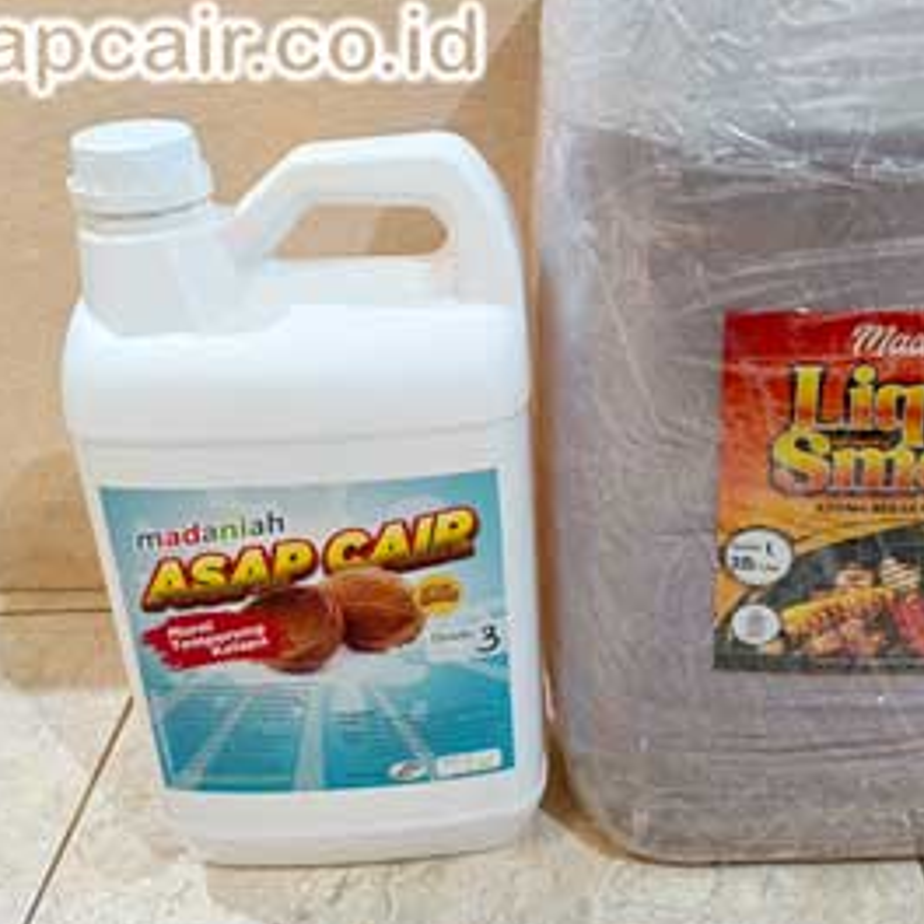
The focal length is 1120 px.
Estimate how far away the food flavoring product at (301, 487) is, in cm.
49.8
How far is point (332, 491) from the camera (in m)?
0.434
